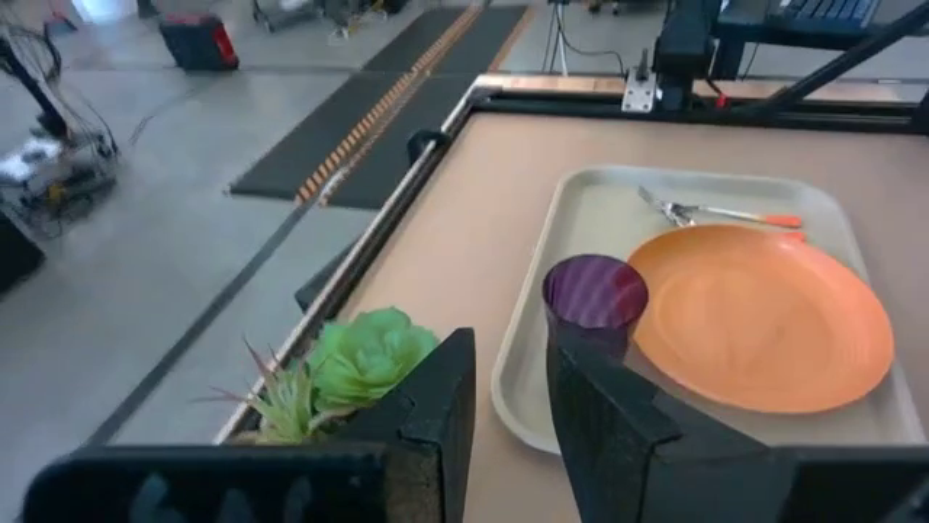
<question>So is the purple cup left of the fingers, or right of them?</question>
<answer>right</answer>
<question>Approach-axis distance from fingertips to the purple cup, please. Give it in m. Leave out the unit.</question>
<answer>0.295</answer>
